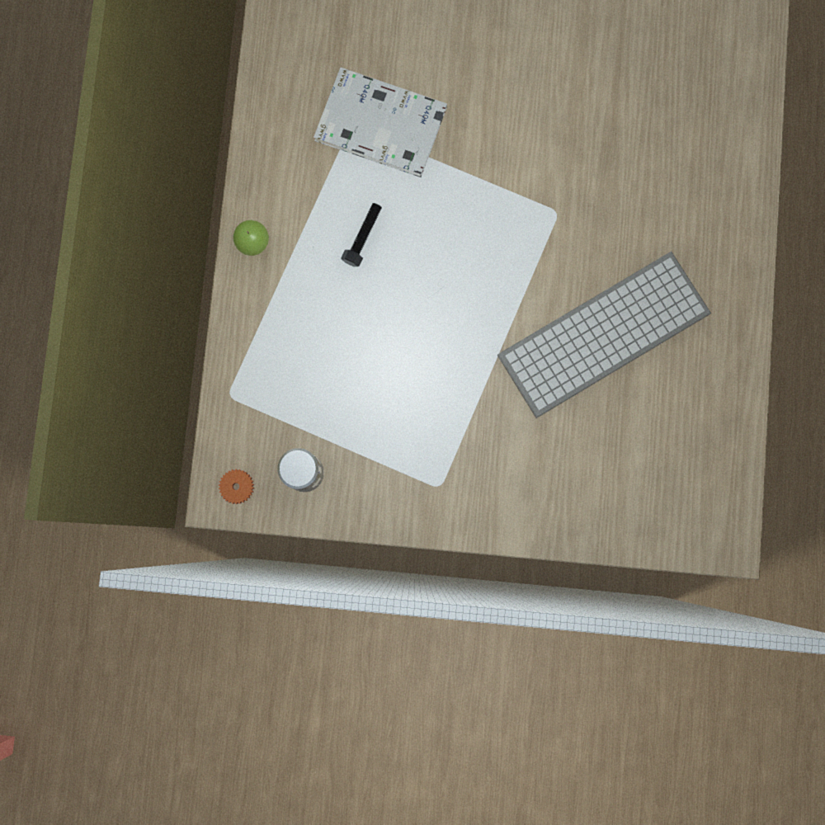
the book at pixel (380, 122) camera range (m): 1.91
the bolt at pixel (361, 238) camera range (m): 1.88
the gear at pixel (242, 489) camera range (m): 1.84
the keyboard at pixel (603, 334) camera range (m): 1.87
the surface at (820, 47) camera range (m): 2.75
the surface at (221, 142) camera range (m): 2.72
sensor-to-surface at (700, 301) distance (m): 1.88
